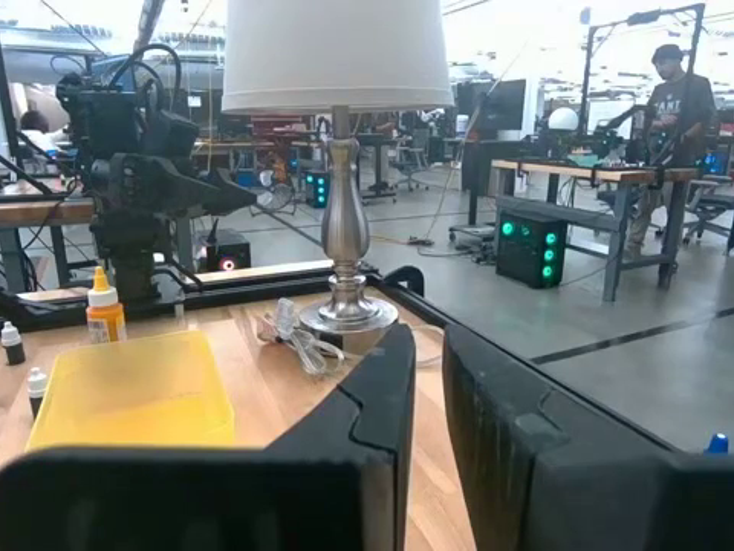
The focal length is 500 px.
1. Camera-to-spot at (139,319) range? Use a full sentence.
The spot at (139,319) appears at a camera distance of 704 mm.
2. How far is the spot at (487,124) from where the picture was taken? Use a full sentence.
Relative to the camera, the spot at (487,124) sits at a depth of 4834 mm.
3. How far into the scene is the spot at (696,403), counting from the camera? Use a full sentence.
The distance between the lens and the spot at (696,403) is 2165 mm.
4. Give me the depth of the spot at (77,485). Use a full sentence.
From the lens, the spot at (77,485) is about 37 mm away.
